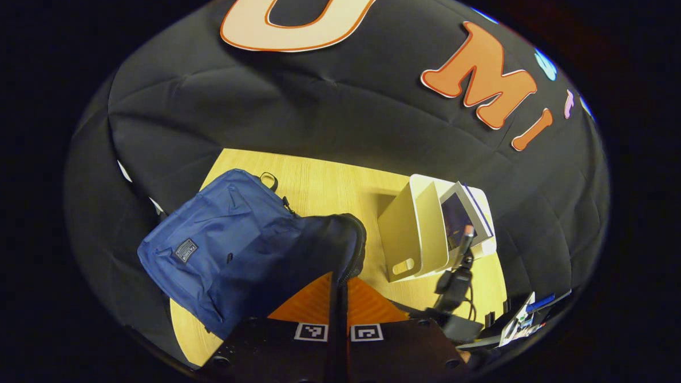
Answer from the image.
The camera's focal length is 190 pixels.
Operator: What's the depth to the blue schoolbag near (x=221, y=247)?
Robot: Looks like 26.5 centimeters.
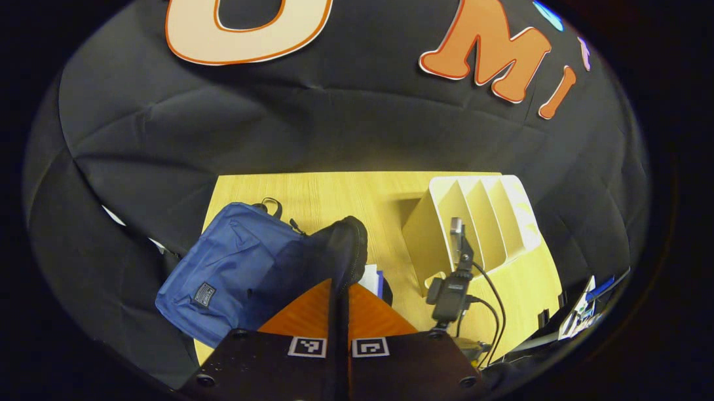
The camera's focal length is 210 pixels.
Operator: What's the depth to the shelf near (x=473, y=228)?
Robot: Looks like 40.9 centimeters.
